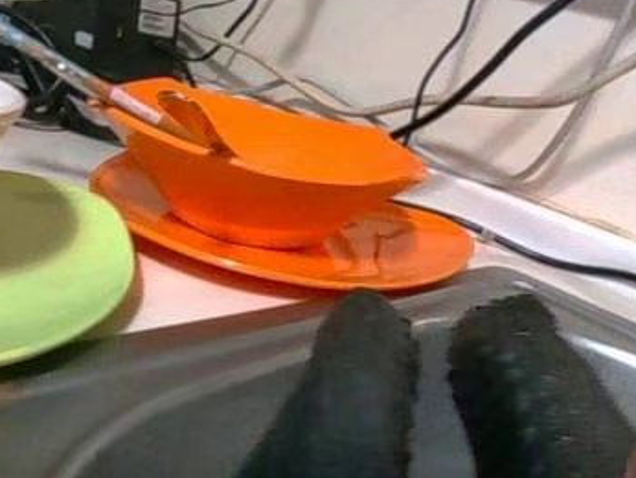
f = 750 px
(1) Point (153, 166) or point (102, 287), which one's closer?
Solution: point (102, 287)
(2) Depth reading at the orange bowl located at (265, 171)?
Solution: 35 centimeters
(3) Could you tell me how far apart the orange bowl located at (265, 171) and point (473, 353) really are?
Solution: 27 centimeters
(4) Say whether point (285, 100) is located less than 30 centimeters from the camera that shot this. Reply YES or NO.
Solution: NO
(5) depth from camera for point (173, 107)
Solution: 34 centimeters
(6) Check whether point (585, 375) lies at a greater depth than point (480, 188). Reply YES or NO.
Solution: NO
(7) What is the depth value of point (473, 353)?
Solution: 8 centimeters
